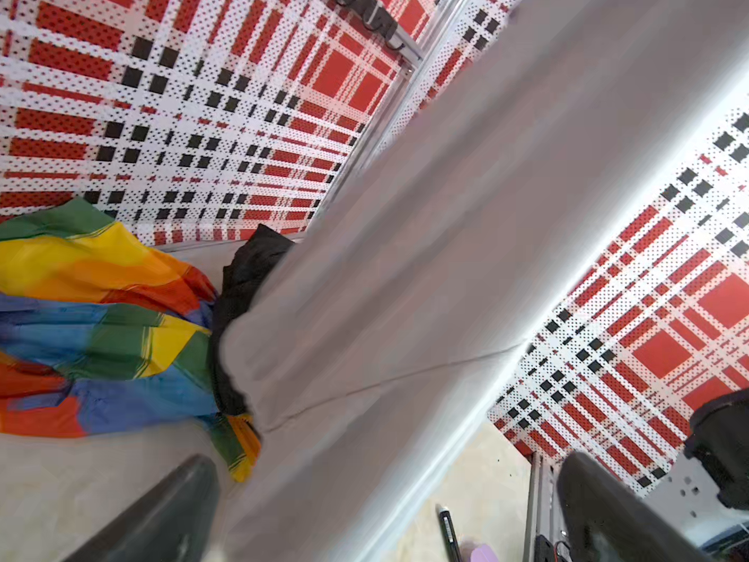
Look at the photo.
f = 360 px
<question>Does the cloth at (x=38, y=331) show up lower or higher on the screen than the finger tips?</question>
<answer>The cloth at (x=38, y=331) is higher in the camera image.</answer>
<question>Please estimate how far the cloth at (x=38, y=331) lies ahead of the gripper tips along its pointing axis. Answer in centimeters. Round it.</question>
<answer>Projected onto the approach axis, the distance from the fingertips to the cloth at (x=38, y=331) comes to 24 cm.</answer>
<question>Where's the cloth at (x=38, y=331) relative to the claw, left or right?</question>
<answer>Relative to the gripper, the cloth at (x=38, y=331) is on the left.</answer>
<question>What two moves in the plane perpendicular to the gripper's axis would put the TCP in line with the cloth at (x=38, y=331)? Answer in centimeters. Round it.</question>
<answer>Aligning the claw with the cloth at (x=38, y=331) in the gripper's frame takes 35 cm left and 12 cm down.</answer>
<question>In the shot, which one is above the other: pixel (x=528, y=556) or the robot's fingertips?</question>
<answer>The robot's fingertips appear above pixel (x=528, y=556) in the shot.</answer>
